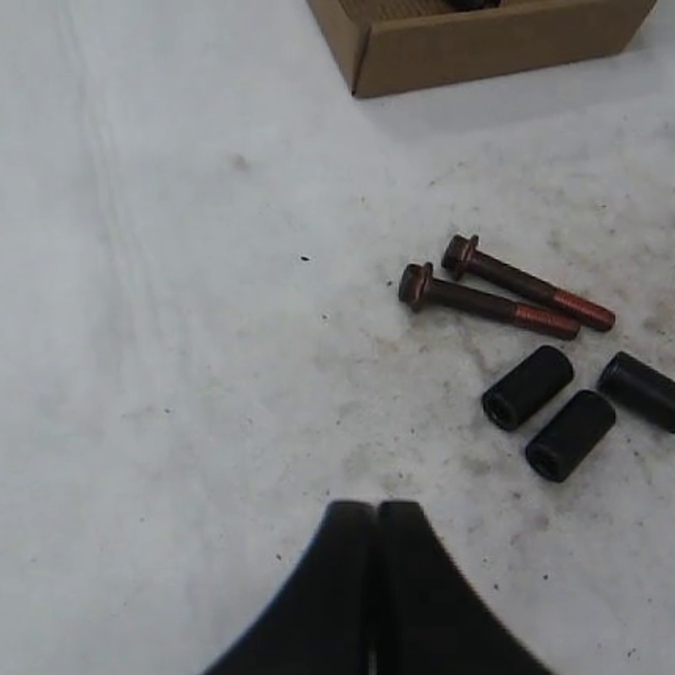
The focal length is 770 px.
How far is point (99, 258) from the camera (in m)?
0.299
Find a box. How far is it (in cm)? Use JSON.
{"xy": [393, 46], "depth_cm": 33.8}
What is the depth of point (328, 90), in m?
0.362
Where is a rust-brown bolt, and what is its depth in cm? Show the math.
Pixel: (421, 289)
Endpoints: (403, 280), (543, 334)
Span in the image = √((543 − 403)² + (334 − 280)²) = 150 px
Actual span ≈ 6.2 cm
Depth = focal length × actual span / span in the image = 770 × 6.2 / 150 = 31.8 cm
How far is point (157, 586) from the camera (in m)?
0.245
